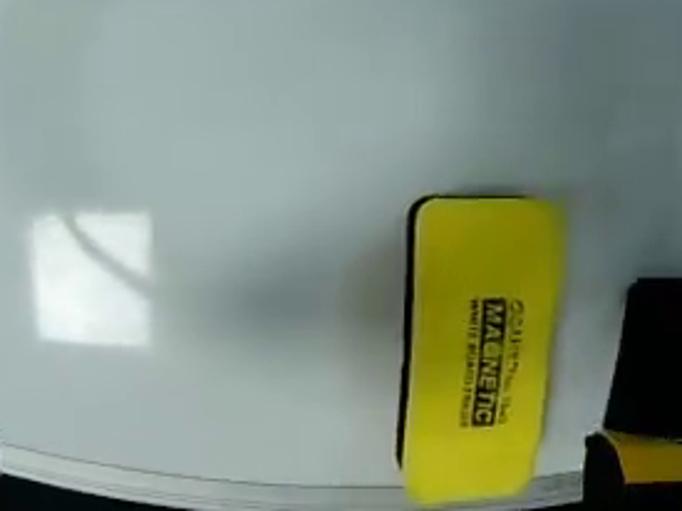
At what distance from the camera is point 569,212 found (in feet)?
0.623

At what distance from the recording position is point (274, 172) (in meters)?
0.184

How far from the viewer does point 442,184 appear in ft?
0.612

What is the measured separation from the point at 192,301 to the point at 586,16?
7.59 inches

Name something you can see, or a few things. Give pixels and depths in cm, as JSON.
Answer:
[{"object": "eraser", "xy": [482, 338], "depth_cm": 16.8}]

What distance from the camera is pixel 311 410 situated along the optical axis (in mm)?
197

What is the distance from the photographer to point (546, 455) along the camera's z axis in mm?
204

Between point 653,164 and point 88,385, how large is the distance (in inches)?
9.89

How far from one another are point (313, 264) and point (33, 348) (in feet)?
0.407

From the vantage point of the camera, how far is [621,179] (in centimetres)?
18.9

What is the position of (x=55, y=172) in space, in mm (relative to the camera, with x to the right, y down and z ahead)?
(-111, -31, 181)

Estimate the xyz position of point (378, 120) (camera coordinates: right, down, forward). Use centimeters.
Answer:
(1.4, -4.8, 18.3)

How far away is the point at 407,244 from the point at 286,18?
0.094m

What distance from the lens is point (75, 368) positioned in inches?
7.55

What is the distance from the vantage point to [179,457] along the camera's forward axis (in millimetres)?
199

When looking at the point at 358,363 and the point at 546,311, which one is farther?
the point at 358,363
